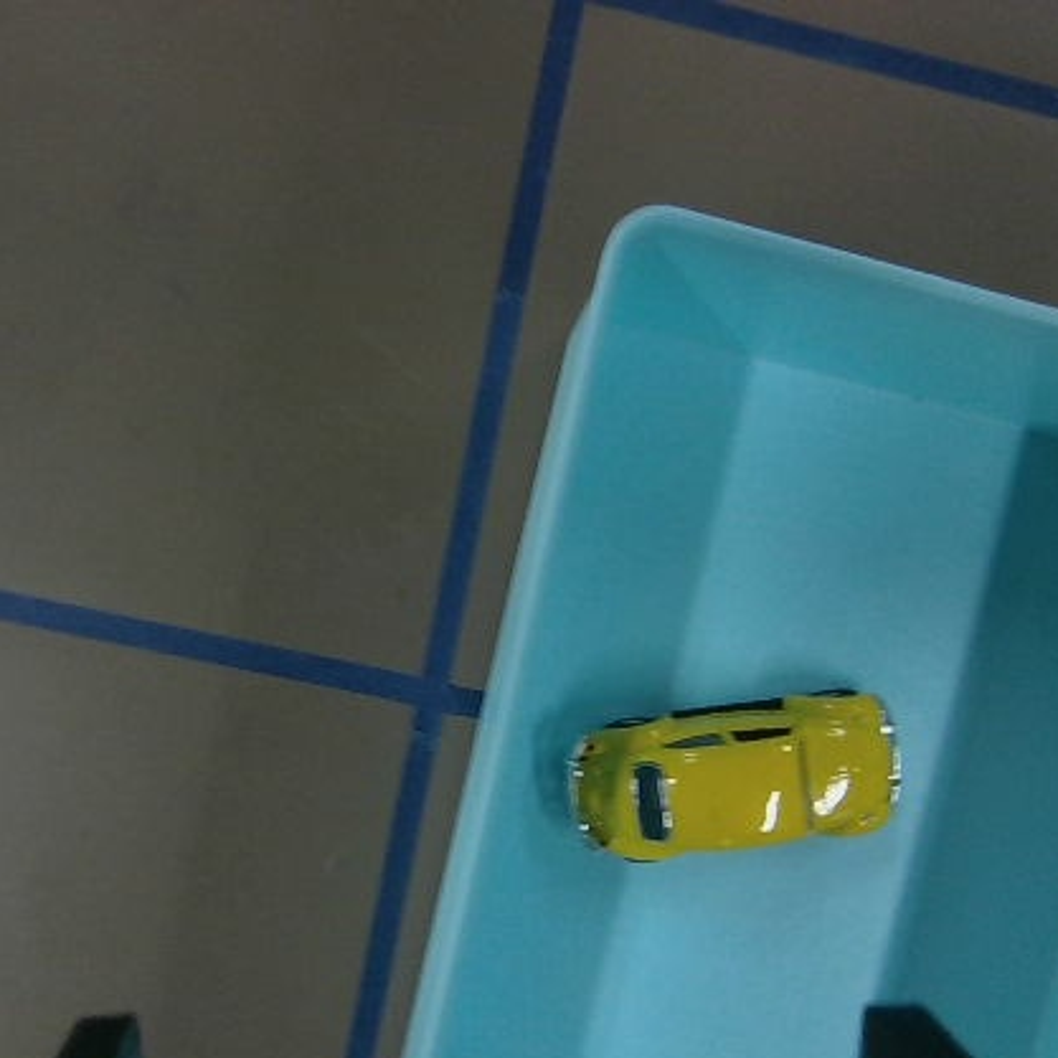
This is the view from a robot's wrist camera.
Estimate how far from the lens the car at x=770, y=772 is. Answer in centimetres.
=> I'd estimate 38.1 cm.
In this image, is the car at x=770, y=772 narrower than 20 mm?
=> no
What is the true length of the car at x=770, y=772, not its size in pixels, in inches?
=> I make the car at x=770, y=772 about 4.3 in.
